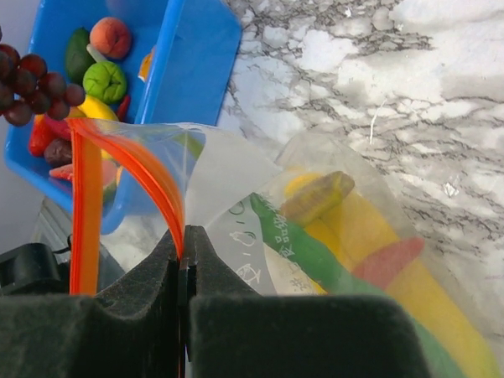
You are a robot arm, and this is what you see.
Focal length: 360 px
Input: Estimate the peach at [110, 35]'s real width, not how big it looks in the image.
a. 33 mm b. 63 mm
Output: b
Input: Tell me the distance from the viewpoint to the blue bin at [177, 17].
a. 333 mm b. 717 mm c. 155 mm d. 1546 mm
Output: a
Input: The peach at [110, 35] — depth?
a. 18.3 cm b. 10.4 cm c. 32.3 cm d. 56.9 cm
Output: d
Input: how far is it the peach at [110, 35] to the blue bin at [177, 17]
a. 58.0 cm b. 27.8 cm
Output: b
